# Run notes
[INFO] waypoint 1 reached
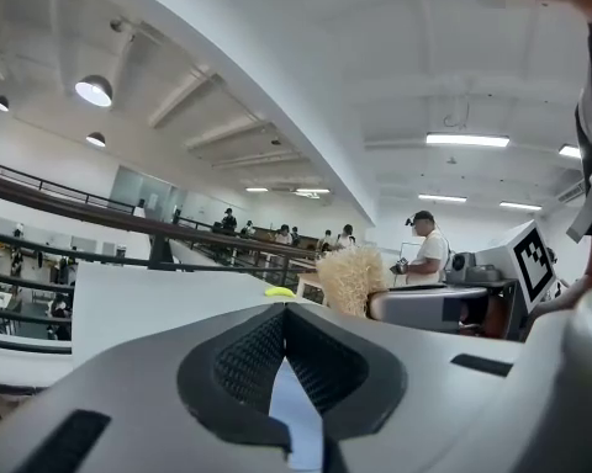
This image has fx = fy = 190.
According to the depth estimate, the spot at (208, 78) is 8.0 feet from the camera.
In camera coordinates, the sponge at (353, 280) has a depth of 0.5 feet.
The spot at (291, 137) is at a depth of 6.3 feet.
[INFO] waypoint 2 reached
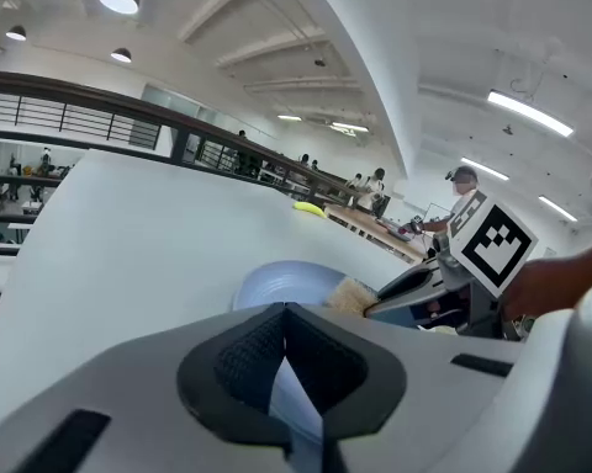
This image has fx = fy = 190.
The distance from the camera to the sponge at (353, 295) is 0.7 feet.
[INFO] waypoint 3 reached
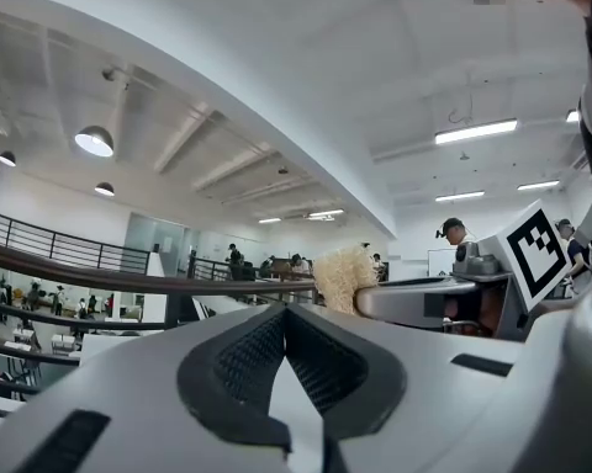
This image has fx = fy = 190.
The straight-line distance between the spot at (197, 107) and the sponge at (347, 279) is 12.5 feet.
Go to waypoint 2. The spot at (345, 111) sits 16.0 feet from the camera.
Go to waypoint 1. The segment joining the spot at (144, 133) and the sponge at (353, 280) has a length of 23.0 feet.
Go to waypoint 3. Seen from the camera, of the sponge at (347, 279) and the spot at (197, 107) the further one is the spot at (197, 107).
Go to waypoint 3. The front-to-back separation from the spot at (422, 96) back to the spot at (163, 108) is 1.2 feet.
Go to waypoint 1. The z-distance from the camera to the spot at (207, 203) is 19.7 feet.
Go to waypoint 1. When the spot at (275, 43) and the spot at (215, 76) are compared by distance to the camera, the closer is the spot at (275, 43).
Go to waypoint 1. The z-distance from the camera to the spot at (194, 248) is 17.6 feet.
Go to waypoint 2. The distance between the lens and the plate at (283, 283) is 0.9 feet.
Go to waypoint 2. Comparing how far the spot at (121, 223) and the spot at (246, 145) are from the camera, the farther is the spot at (246, 145).
